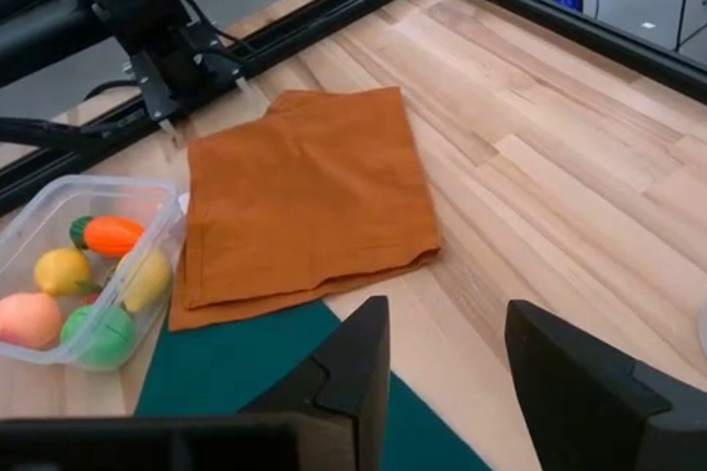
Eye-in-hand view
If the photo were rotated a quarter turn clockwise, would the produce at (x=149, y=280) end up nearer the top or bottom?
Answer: Top
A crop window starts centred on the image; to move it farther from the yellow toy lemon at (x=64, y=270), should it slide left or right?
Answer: Right
